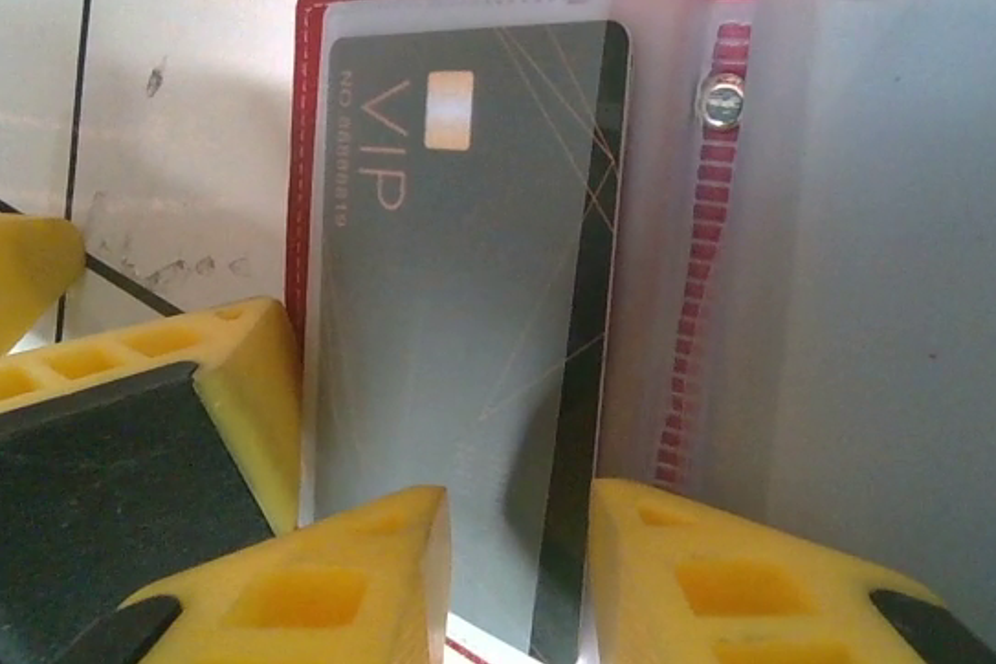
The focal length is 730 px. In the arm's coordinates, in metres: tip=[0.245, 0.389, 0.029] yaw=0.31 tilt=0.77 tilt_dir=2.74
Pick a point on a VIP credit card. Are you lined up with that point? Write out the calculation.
VIP credit card: at (466, 318)
Going straight down, the gripper lands at: (545, 507)
Error right in the picture ~ -0.012 m
Error up in the picture ~ 0.025 m
Picture right, in the arm's axes = (cos(yaw), sin(yaw)) = (cos(0.31), sin(0.31)) = (0.952, 0.305)
Picture up, in the arm's axes = (-sin(yaw), cos(yaw)) = (-0.305, 0.952)
Move = error right * picture right + error up * picture up = -0.012 * (0.952, 0.305) + 0.025 * (-0.305, 0.952) = (-0.019, 0.020) m
Goal = tip + move = (0.245, 0.389) + (-0.019, 0.020) = (0.226, 0.409) m
Distance to move = sqrt((-0.019)**2 + 0.020**2) = 0.028 m
Lined up (within 0.02 m)? 0.028 >= 0.02, so no
